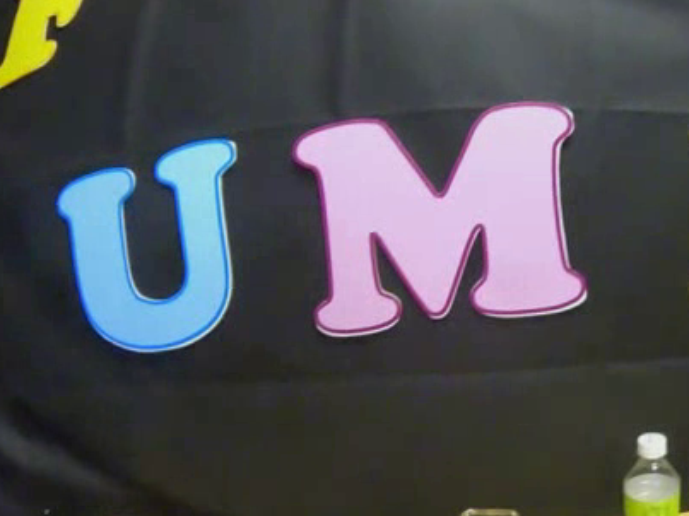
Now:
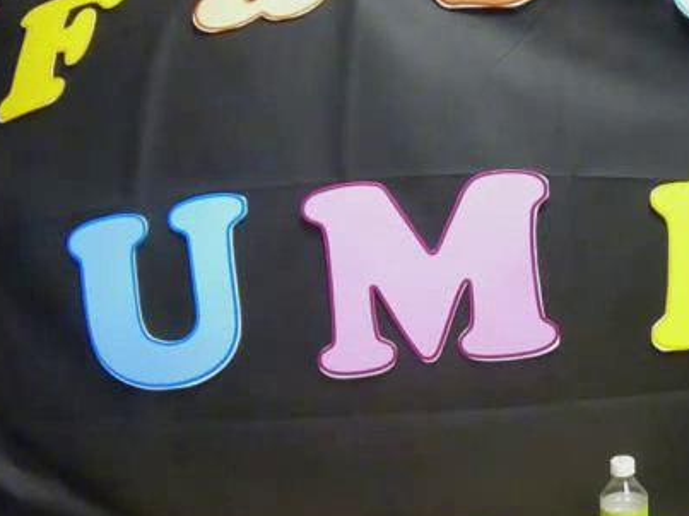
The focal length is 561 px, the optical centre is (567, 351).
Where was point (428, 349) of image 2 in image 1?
[436, 304]
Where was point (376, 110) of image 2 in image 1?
[377, 44]
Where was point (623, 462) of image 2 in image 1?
[652, 441]
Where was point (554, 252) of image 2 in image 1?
[580, 194]
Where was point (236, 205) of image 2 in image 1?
[226, 152]
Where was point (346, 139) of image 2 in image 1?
[343, 76]
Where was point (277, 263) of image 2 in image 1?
[270, 212]
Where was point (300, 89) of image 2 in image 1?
[294, 29]
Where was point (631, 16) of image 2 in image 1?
out of view
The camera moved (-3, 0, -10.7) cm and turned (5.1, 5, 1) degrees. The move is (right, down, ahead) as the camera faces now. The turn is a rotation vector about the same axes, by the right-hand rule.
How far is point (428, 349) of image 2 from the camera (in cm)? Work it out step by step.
In image 1: (436, 304)
Lens distortion: too large to triangulate
Estimated depth ≈ 84.0 cm
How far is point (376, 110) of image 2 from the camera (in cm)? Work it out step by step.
In image 1: (377, 44)
Lens distortion: too large to triangulate
Estimated depth ≈ 75.6 cm
